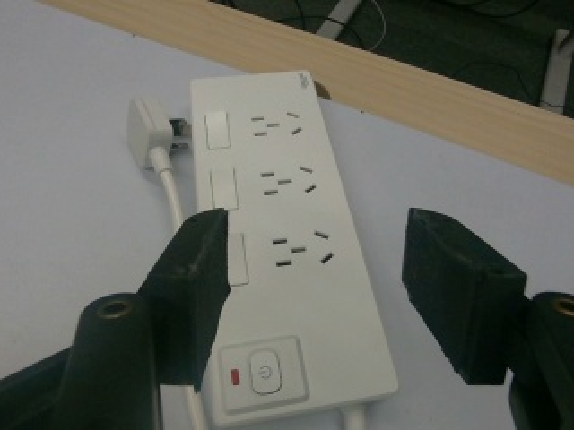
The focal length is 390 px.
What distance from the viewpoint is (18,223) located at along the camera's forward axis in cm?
23.3

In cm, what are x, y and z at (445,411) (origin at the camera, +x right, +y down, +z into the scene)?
(8.0, 10.0, 19.8)

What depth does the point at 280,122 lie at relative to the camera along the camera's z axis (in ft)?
0.83

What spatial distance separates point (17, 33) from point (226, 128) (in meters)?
0.22

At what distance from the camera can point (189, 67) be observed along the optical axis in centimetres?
30.9

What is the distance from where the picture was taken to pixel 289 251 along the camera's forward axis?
0.681ft

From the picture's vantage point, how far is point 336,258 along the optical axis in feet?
0.68

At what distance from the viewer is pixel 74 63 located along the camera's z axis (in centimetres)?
30.4

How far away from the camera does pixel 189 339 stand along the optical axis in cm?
7.2

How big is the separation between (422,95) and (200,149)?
0.686 ft

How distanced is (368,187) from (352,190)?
0.01m

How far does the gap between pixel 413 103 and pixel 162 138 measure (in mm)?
214

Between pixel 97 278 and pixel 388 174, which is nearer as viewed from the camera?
pixel 97 278

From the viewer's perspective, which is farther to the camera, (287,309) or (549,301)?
(287,309)

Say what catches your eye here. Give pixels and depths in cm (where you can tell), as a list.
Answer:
- red light (235, 377): 17.4 cm
- cord (169, 192)

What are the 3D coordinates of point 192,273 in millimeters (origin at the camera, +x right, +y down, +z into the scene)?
(-17, 11, 71)

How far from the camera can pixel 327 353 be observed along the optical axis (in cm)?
18.3

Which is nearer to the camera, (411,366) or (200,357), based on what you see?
(200,357)
